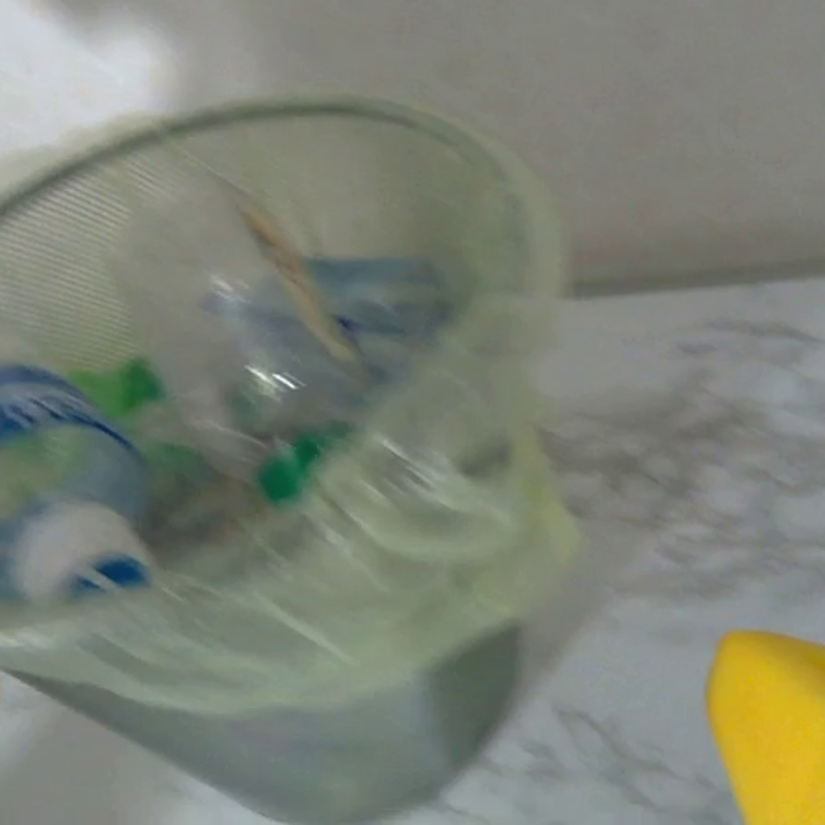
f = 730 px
[request] How far in front of the tool tip does the bin at pixel (366,638) sit along the tool axis, ignoring sideways offset? Tell me briefly.
[reply] 8 centimeters or so.
[request] teleop check: sideways distance from claw to the blue-labelled bottle at pixel (13,473)? Tell me briefly.
[reply] I'd say 9 centimeters left.
[request] How far past the fingertips, in the pointing direction, is the blue-labelled bottle at pixel (13,473)? Tell me briefly.
[reply] I'd say 10 centimeters.
